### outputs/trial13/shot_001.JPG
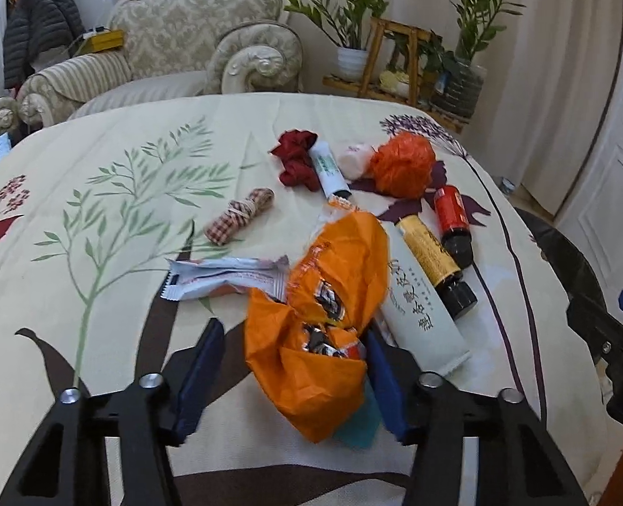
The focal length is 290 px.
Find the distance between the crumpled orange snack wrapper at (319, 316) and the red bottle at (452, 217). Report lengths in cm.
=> 13.7 centimetres
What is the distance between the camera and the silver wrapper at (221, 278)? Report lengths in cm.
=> 14.8 centimetres
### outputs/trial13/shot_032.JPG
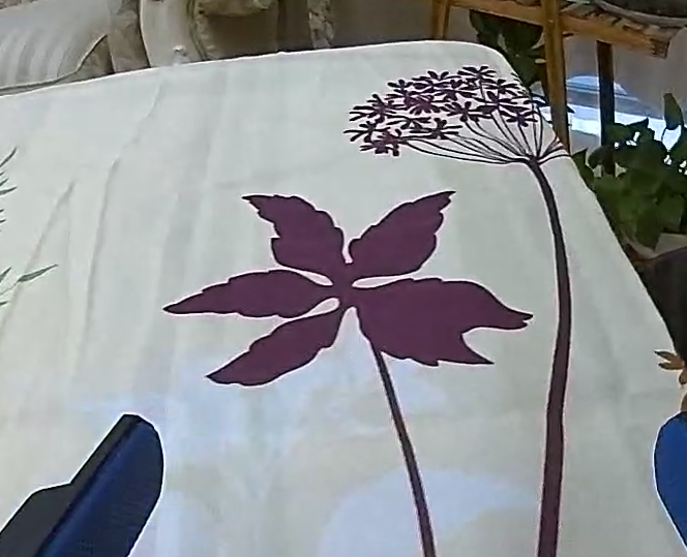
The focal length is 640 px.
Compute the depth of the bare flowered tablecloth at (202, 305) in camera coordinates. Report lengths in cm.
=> 25.3 centimetres
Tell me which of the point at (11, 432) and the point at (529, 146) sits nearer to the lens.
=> The point at (11, 432)
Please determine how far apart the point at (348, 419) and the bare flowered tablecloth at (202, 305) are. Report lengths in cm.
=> 8.3 centimetres
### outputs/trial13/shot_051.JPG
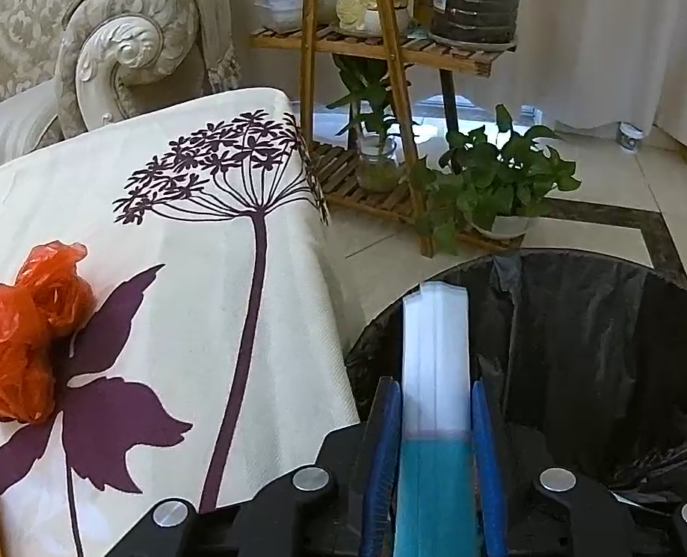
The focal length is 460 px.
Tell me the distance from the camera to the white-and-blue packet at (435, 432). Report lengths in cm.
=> 10.7 centimetres
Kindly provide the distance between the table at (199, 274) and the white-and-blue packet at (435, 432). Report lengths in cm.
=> 12.7 centimetres
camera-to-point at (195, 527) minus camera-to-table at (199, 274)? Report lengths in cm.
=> -12.6 centimetres
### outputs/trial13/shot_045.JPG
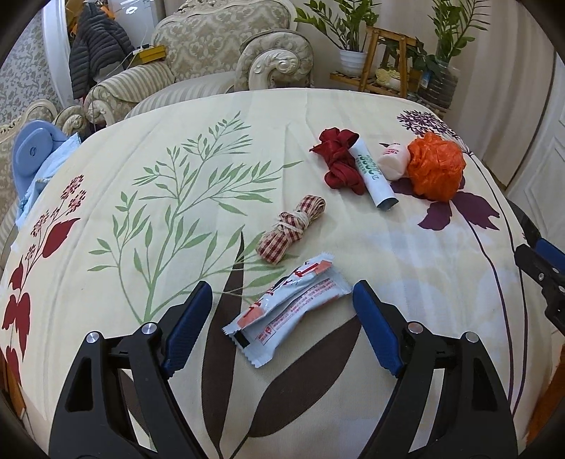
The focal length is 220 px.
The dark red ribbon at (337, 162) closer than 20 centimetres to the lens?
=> Yes
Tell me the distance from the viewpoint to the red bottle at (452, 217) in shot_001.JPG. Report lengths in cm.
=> 18.8 centimetres
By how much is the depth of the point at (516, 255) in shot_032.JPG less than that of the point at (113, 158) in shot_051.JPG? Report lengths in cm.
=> 4.4 centimetres
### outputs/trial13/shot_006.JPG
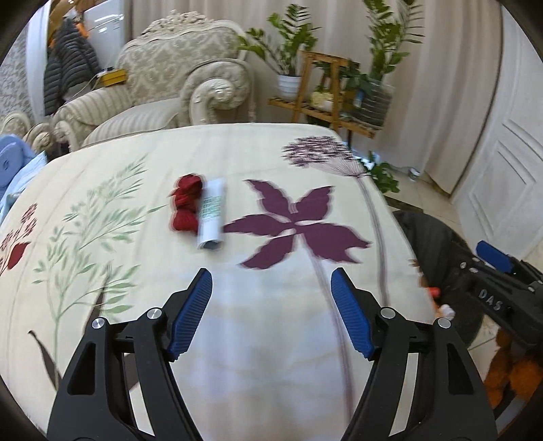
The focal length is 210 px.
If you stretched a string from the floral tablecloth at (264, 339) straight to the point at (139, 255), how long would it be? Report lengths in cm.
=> 13.1 centimetres
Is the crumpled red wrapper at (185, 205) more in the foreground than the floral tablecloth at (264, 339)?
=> No
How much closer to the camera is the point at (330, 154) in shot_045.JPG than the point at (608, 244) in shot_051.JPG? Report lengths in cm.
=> 89.3 centimetres
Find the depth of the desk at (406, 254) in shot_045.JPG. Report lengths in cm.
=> 12.9 centimetres
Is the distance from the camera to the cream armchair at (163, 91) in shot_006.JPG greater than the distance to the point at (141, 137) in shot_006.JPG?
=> Yes
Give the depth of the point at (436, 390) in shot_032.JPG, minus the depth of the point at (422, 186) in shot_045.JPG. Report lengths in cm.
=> 5.6 centimetres
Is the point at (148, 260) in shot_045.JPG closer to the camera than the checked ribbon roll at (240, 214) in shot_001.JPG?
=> Yes
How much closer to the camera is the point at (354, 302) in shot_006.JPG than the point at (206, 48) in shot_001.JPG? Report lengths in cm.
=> 107.6 centimetres
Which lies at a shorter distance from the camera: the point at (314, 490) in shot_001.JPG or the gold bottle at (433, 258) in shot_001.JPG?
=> The point at (314, 490) in shot_001.JPG
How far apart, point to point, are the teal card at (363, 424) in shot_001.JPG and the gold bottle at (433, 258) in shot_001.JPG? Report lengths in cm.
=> 10.0 centimetres
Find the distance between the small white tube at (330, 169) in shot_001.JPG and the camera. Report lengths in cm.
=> 22.9 centimetres
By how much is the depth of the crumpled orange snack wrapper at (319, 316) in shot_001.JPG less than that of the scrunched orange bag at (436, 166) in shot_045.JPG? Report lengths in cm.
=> 3.2 centimetres
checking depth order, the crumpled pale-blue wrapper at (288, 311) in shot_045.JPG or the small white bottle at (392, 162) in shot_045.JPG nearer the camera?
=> The crumpled pale-blue wrapper
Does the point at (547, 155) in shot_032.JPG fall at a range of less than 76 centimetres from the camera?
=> Yes
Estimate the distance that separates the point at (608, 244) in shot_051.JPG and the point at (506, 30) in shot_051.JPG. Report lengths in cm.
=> 63.9 centimetres
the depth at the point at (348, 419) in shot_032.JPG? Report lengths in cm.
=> 20.4 centimetres
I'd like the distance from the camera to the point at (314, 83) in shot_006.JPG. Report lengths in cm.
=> 93.5 centimetres
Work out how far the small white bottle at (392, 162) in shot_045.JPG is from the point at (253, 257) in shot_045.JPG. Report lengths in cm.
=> 13.6 centimetres
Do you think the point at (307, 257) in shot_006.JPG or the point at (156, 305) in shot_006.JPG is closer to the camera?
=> The point at (156, 305) in shot_006.JPG
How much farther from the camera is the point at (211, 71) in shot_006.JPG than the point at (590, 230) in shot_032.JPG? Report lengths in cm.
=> 42.8 centimetres
